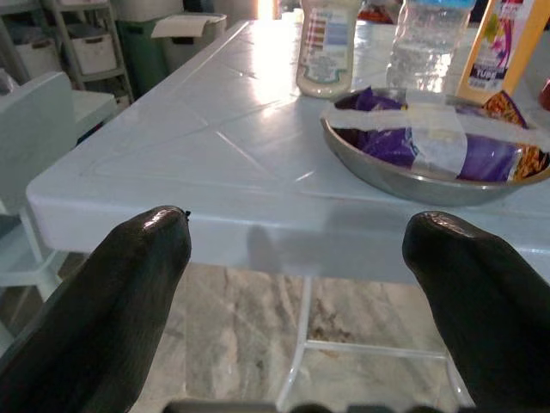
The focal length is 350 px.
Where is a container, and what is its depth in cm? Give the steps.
Pixel: (512, 23)
Opposite edges: (476, 38), (529, 57)
Apparent size = √((529 − 476)² + (57 − 38)²) = 56 px
True size ≈ 5.2 cm
Depth = focal length × true size / apparent size = 350 × 5.2 / 56 = 32.5 cm
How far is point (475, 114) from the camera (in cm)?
26.9
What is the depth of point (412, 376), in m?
0.840
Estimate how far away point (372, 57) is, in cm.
56.5
